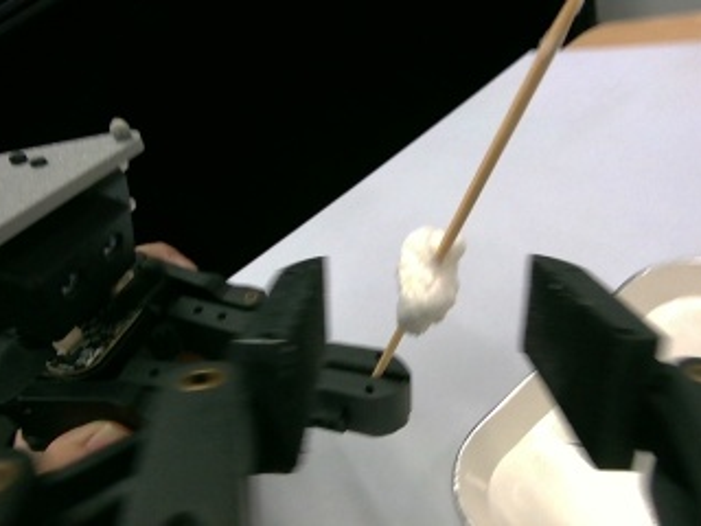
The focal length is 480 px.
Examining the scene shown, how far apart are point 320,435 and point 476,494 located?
4.14 inches

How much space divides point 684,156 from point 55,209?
318 mm

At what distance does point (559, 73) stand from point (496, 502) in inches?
16.44

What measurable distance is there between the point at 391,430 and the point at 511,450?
0.079m

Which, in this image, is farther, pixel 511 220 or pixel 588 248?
pixel 511 220

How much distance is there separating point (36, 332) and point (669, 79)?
419mm

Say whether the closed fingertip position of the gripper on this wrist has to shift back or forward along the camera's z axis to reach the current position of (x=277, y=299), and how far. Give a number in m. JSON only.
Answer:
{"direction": "back", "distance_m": 0.026}

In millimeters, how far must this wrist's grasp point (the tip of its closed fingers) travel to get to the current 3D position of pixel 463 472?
108

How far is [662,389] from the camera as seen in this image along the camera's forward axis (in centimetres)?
6.4

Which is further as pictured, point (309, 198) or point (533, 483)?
point (309, 198)

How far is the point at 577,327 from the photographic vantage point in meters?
0.076

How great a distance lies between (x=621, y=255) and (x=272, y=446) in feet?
0.760

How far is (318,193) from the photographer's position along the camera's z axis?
127.0 centimetres

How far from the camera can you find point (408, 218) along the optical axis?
395 millimetres

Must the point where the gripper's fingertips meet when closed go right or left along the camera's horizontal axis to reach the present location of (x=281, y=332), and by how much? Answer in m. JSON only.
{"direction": "left", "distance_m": 0.028}

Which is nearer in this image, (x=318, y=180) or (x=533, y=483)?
(x=533, y=483)

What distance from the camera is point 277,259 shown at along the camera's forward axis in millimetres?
466

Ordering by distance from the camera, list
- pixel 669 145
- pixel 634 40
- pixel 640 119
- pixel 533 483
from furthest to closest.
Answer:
1. pixel 634 40
2. pixel 640 119
3. pixel 669 145
4. pixel 533 483

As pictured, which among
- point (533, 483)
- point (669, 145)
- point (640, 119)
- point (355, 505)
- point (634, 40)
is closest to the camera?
point (533, 483)

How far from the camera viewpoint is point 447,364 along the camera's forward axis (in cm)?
25.2

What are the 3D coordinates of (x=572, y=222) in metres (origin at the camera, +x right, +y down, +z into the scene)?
(0.137, -0.025, 0.282)

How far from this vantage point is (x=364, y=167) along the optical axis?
4.222ft

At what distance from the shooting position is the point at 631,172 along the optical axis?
28.7cm

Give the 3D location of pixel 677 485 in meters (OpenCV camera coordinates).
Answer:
(0.041, 0.028, 0.056)

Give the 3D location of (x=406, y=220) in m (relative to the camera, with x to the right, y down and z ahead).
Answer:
(0.047, -0.036, 0.394)

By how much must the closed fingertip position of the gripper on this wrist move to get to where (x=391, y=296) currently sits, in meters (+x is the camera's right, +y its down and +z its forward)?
(0.011, 0.017, 0.214)

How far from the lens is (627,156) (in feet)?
0.984
